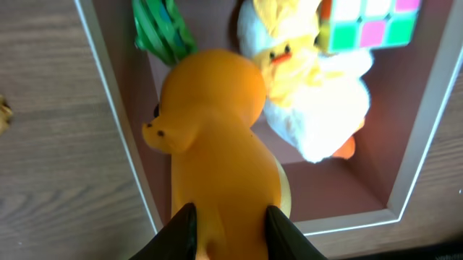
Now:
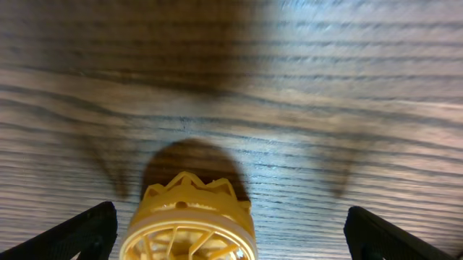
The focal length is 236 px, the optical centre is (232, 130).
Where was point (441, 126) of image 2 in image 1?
[54, 28]
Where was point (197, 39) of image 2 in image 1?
out of view
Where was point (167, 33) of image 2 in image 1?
out of view
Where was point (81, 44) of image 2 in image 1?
out of view
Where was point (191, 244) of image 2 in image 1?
out of view
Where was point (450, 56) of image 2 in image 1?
out of view
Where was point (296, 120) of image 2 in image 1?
out of view
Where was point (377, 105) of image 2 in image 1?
[14, 23]
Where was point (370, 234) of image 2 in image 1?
on the gripper
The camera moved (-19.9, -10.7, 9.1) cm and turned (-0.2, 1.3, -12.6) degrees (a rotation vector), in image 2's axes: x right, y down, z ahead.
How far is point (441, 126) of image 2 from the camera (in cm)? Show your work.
In image 1: (54, 28)
Lens distortion: small
Corrected for the turn = (54, 28) rotated by (0.2, -1.3, 12.6) degrees = (73, -12)
Parallax in x = 73 - 441 = -368 px
Pixels from centre = 73 - 232 = -159 px
Depth = (focal length * move right - pixels from centre * move ahead) / parallax = (236 * (-19.9) - (-159) * 9.1) / (-368) = (-4696.4 - (-1446.9)) / (-368) = -3249.5 / (-368) = 8.8 cm
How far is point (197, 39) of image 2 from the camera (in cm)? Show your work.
In image 1: out of view, so can't triangulate
Estimated depth ~ 7.1 cm
